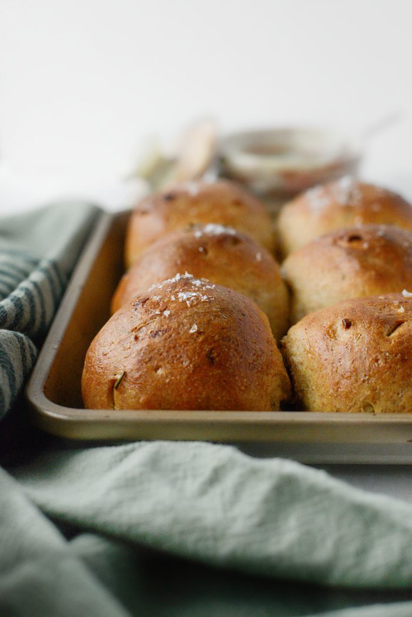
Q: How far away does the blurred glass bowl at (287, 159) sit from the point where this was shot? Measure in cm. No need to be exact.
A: roughly 64 cm
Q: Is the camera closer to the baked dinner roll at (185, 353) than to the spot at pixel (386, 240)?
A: yes
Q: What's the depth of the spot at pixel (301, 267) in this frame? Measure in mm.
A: roughly 462 mm
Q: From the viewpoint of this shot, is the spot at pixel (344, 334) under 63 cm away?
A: yes
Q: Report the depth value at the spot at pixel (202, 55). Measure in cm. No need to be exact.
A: roughly 81 cm
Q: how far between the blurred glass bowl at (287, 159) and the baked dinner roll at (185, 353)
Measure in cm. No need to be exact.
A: roughly 30 cm
